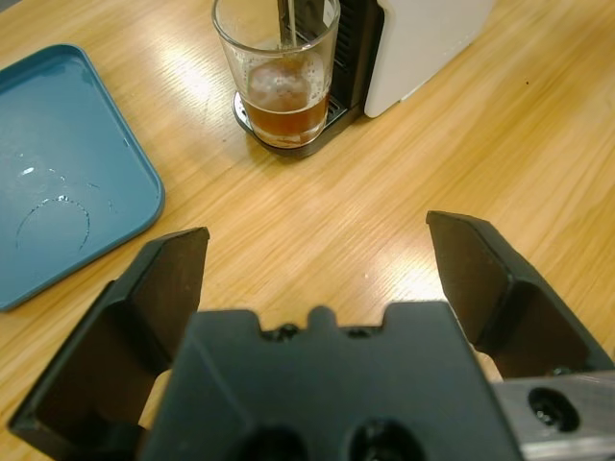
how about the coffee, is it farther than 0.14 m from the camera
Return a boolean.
true
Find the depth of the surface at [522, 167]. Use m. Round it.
Along the camera's viewing axis, the surface at [522, 167] is 0.26 m out.
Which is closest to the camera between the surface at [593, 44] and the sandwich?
I can't tell, because I don't see any sandwich.
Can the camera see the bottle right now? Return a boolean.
false
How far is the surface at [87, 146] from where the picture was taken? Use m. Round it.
The surface at [87, 146] appears at a camera distance of 0.25 m.
